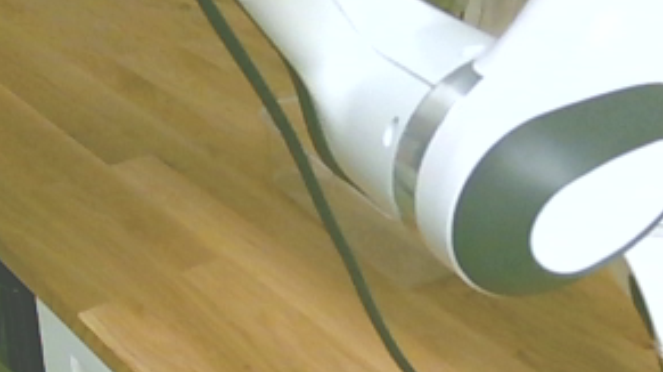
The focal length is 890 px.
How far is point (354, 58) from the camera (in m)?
0.42
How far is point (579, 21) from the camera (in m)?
0.34
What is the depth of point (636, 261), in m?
0.42
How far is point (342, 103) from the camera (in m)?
0.42
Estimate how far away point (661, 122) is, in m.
0.34
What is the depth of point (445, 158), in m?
0.35
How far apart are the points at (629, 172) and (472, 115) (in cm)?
6.5
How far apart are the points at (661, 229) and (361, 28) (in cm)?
16.7
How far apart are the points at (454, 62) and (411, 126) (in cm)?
3.5
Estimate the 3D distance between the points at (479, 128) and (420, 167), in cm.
3.2
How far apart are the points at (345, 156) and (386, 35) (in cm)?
5.9
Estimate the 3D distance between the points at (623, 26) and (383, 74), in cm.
10.9
